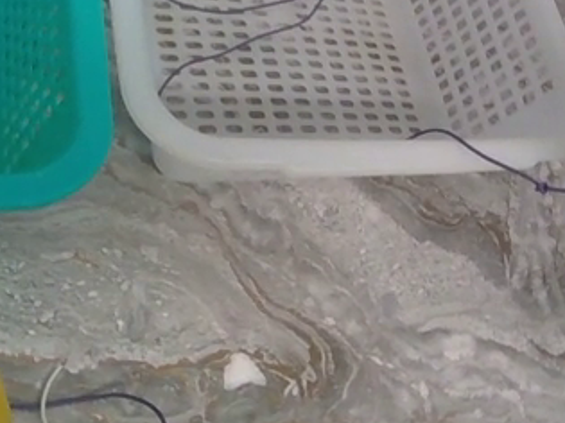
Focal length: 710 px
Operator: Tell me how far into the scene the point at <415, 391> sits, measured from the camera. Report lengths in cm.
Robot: 39.1 cm
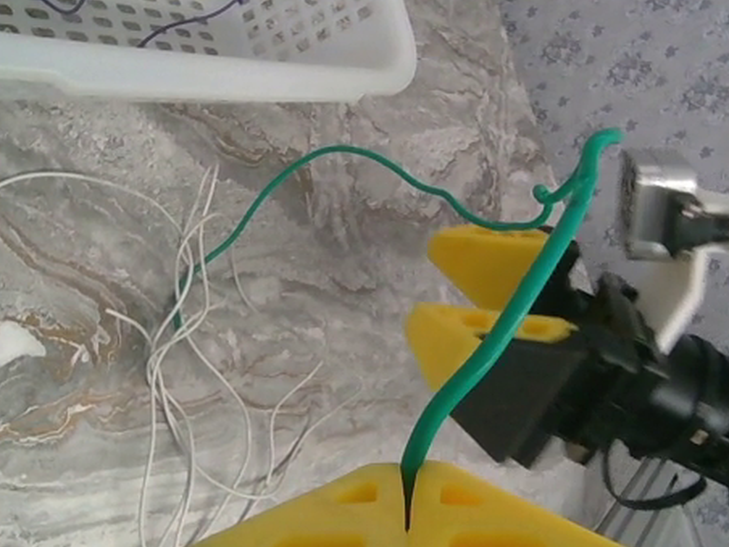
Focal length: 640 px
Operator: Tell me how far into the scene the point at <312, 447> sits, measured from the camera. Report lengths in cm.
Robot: 35.4 cm
